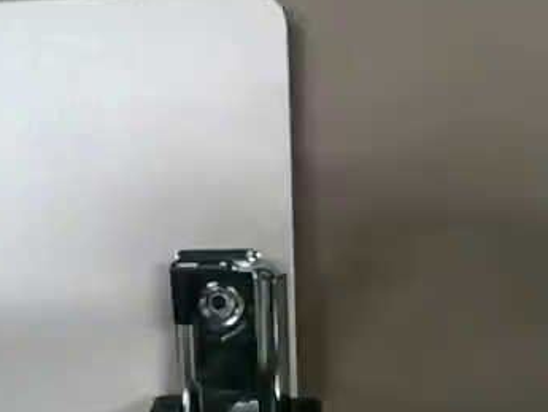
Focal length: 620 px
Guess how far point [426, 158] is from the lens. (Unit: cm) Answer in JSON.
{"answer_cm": 16.3}

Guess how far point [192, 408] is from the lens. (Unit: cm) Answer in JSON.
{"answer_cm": 14.0}

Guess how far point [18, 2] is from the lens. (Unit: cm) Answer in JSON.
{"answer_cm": 15.8}

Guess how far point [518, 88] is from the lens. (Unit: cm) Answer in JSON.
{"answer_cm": 16.0}

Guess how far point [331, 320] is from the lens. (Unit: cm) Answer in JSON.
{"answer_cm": 16.7}

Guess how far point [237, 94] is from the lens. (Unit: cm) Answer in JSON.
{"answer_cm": 15.7}

